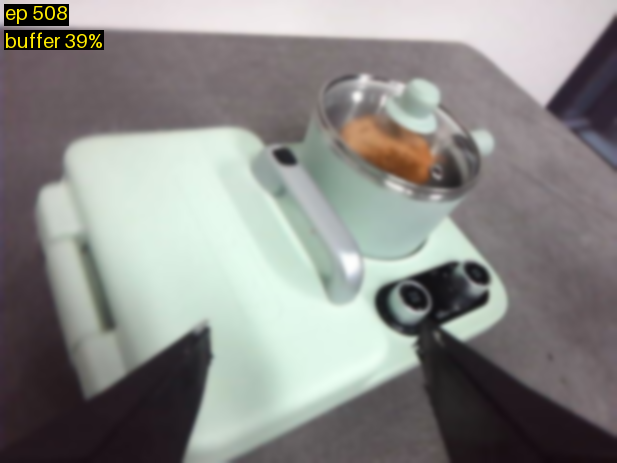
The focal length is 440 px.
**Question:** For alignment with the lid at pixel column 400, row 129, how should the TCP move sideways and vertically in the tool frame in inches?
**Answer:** right: 2.8, then up: 0.9

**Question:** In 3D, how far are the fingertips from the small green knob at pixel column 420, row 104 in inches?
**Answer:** 11.1

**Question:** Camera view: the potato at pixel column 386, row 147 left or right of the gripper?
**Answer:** right

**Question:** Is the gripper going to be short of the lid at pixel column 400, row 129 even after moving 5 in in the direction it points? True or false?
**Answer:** True

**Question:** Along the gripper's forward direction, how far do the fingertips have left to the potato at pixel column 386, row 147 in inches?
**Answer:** 10.7

